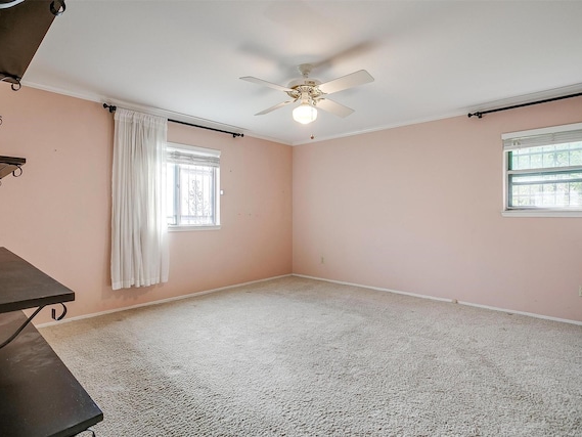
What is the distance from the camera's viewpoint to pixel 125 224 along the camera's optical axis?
12.3ft

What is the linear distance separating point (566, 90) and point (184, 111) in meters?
4.25

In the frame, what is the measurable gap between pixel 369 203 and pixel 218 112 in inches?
101

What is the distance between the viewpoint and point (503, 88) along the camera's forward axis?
3.43 metres

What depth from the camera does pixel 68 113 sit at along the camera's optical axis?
3.41 metres

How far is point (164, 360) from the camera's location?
2.52 m

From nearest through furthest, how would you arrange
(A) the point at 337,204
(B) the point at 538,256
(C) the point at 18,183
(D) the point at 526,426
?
(D) the point at 526,426
(C) the point at 18,183
(B) the point at 538,256
(A) the point at 337,204

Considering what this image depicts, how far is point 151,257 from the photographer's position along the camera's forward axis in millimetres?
3941

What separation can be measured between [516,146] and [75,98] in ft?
16.2

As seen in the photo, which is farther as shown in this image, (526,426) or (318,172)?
(318,172)

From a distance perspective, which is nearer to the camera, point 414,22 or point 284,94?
point 414,22

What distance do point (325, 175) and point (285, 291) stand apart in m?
2.06

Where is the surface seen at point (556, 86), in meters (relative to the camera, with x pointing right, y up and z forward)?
(2.71, 1.35, 3.38)

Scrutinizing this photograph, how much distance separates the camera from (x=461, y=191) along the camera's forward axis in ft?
13.7

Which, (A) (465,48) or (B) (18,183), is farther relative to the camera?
(B) (18,183)

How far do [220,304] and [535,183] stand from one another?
3977 mm

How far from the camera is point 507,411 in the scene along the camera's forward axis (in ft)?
6.32

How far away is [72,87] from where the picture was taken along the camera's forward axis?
10.9ft

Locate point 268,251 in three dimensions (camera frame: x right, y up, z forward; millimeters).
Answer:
(-397, -568, 5653)

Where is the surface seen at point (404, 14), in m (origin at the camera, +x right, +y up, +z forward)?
(0.74, 1.33, 2.14)

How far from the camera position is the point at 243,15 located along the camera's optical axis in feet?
6.99

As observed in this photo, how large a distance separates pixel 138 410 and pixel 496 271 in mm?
3962

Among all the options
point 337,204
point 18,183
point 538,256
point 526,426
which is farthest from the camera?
point 337,204
